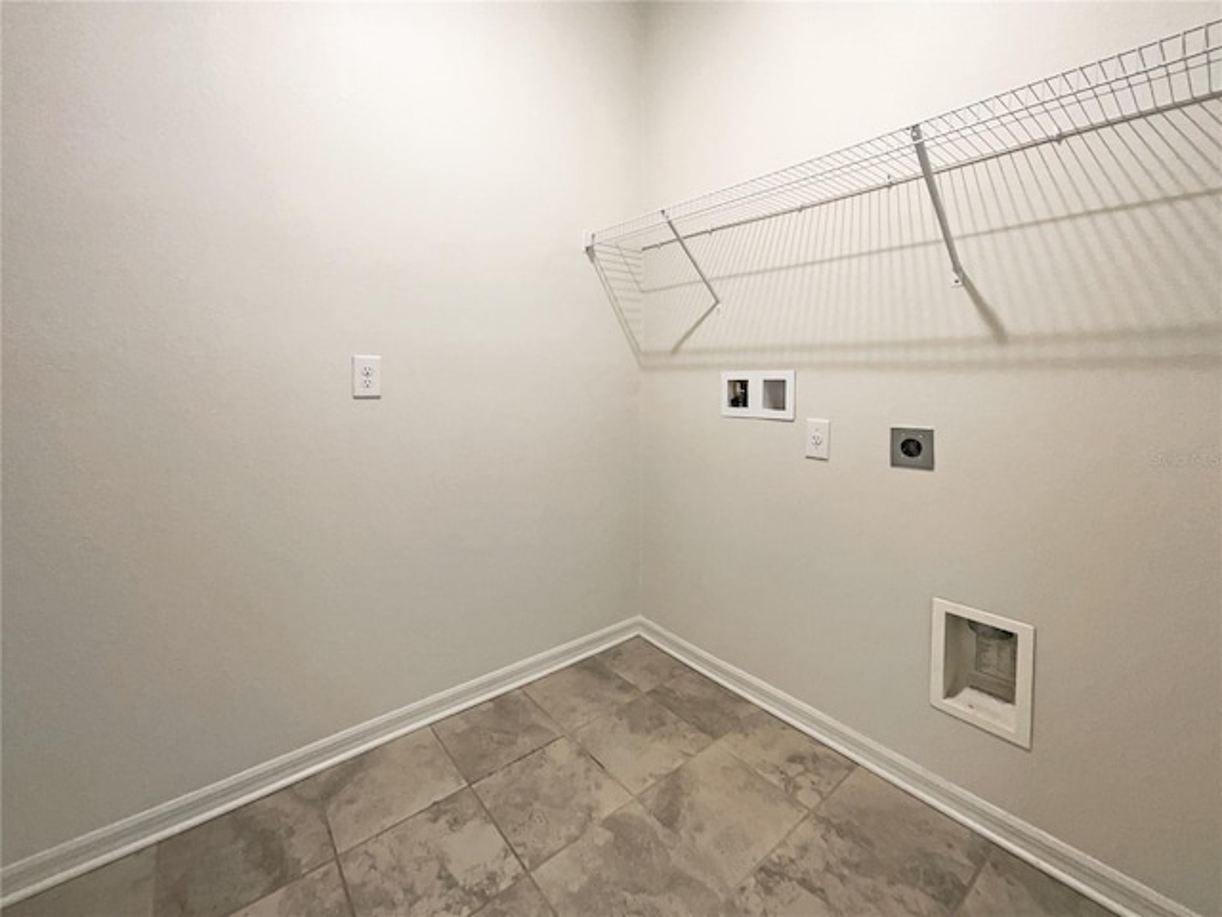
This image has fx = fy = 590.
the recessed dryer vent box at pixel column 982, row 669 how wide
(Unit: meters) A rough figure will do. Reply in plain English.
Answer:
0.3 m wide.
Planning a pinch grasp on the beige floor tile at pixel column 722, row 812: how wide is it? (Unit: meters) A rough figure will do. Reply in plain English.
Answer:
Something like 0.3 m.
Next, the distance between the recessed dryer vent box at pixel column 982, row 669 and the beige floor tile at pixel column 722, row 812. (Unit: meters) A rough figure will do. Reply in plain English.
Answer:
Best guess: 0.7 m.
